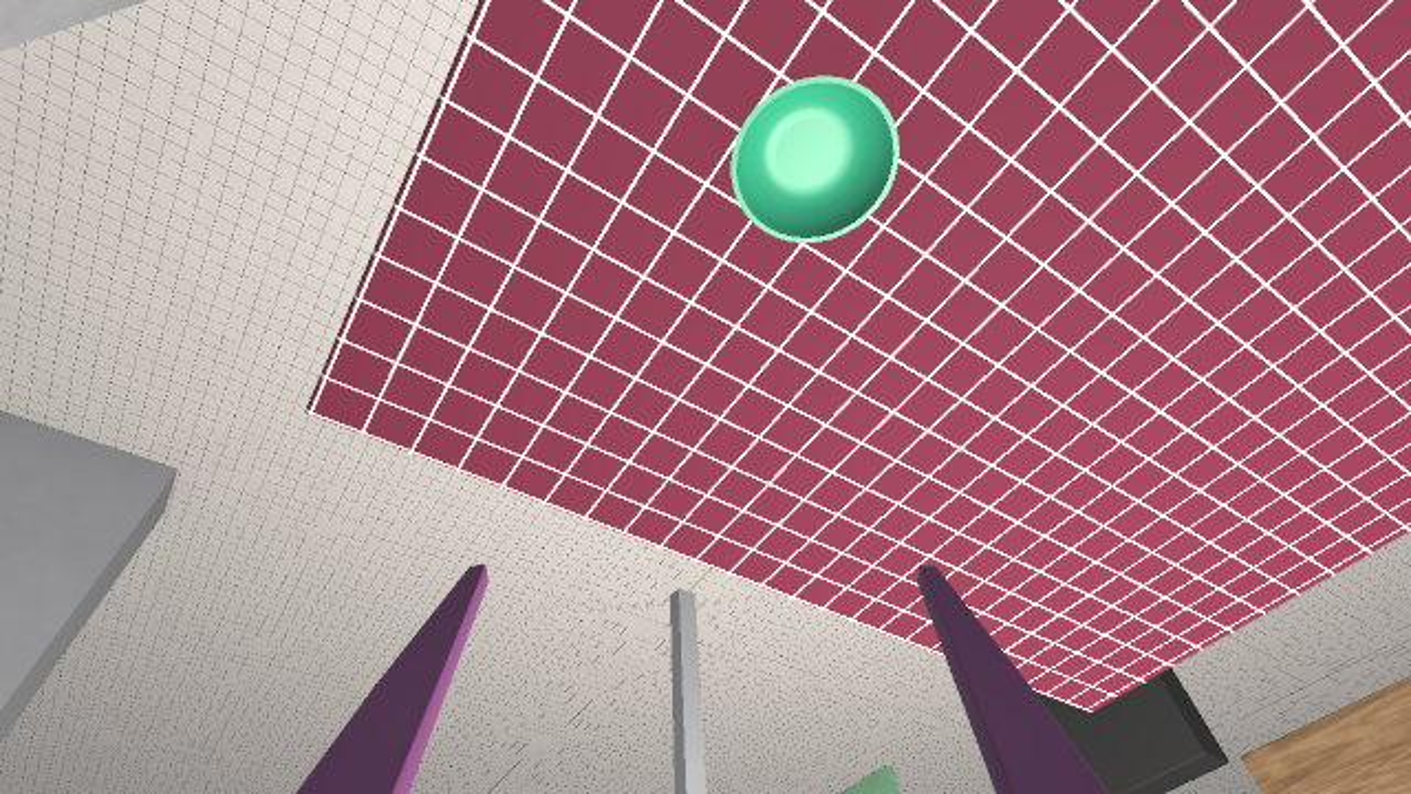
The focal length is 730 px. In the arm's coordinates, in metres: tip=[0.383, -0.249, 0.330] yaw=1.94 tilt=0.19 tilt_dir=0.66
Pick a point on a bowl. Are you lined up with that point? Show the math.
Bowl: pixel (814, 159)
Where the gripper would land: (670, 99)
Offset right in the image ≈ 0.079 m
Offset up in the image ≈ -0.033 m
Image right, in the arm's axes = (cos(yaw), sin(yaw)) = (cos(1.94), sin(1.94)) = (-0.361, 0.933)
Image up, in the arm's axes = (-sin(yaw), cos(yaw)) = (-0.933, -0.361)
Move = offset right * image right + offset up * image up = 0.079 * (-0.361, 0.933) + (-0.033) * (-0.933, -0.361) = (0.002, 0.086) m
Target = tip + move = (0.383, -0.249) + (0.002, 0.086) = (0.385, -0.163) m
Distance to move = sqrt(0.002^2 + 0.086^2) = 0.086 m
Lined up (within 0.02 m)? 0.086 >= 0.02, so no
